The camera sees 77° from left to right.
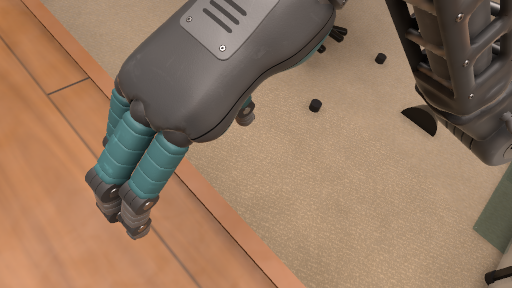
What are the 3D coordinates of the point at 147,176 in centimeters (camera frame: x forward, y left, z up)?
(16.0, 5.4, -1.6)

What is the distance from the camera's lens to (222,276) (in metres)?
0.273

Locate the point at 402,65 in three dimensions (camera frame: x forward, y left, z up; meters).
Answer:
(1.738, -0.790, 0.423)

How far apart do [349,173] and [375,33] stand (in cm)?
102.0

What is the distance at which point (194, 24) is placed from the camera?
0.495 feet

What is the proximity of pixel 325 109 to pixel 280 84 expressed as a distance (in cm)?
23.7

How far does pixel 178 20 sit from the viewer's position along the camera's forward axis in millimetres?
156

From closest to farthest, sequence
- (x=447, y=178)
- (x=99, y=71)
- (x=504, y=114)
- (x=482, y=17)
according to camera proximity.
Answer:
1. (x=482, y=17)
2. (x=504, y=114)
3. (x=99, y=71)
4. (x=447, y=178)

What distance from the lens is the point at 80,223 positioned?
0.278 meters

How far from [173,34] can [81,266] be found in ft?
0.688

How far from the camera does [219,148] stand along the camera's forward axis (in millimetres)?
1234

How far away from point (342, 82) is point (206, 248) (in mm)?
1428

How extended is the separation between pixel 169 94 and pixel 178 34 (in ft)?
0.098

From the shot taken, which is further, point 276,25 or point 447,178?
point 447,178

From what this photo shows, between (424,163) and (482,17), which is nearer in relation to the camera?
(482,17)

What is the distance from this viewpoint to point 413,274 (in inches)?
42.46

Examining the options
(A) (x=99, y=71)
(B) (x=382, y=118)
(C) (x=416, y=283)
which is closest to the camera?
(A) (x=99, y=71)

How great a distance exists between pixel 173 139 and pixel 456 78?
0.719 feet

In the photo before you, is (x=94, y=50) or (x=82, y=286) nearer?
(x=82, y=286)

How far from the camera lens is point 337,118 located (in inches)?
56.32

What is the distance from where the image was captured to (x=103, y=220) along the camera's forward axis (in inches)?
11.13

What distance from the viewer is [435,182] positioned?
1318mm

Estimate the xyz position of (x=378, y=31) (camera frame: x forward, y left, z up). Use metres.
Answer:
(1.889, -0.718, 0.659)
